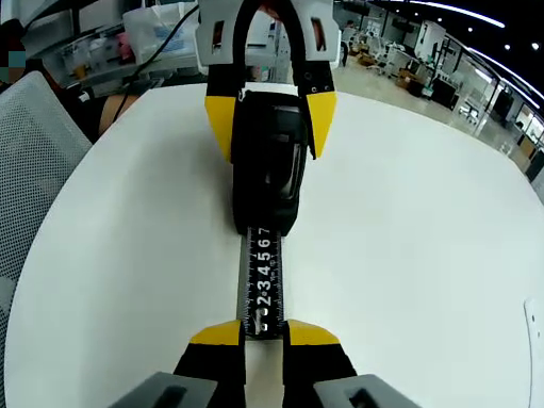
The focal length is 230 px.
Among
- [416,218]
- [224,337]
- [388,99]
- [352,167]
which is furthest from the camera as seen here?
[388,99]

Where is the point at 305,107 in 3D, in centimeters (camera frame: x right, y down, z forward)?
(2.1, -6.3, 13.6)

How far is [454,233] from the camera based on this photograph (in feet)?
0.608

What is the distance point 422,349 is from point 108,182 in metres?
0.318

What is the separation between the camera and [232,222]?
0.171m

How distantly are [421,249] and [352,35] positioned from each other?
202.24 inches

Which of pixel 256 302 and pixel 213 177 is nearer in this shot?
pixel 256 302

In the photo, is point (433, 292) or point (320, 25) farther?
point (433, 292)

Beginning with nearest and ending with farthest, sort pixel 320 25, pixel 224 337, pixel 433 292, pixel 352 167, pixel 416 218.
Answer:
pixel 224 337, pixel 320 25, pixel 433 292, pixel 416 218, pixel 352 167

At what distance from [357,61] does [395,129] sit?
17.290ft

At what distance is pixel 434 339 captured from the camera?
0.114 m

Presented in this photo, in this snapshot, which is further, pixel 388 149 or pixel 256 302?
pixel 388 149

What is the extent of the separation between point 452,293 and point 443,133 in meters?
0.393

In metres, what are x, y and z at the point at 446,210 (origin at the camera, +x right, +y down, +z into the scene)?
(0.207, 0.004, 0.208)

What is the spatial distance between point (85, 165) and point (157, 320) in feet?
0.716

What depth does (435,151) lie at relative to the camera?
0.300 m

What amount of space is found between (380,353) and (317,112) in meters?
0.164

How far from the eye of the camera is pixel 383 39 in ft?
11.851

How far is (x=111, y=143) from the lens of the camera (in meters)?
0.235

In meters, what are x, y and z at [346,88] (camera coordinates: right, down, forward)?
(1.042, -1.621, 2.741)

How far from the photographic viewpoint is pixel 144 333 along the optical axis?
10.7 centimetres

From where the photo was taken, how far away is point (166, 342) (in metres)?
0.107

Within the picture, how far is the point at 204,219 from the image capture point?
170 millimetres
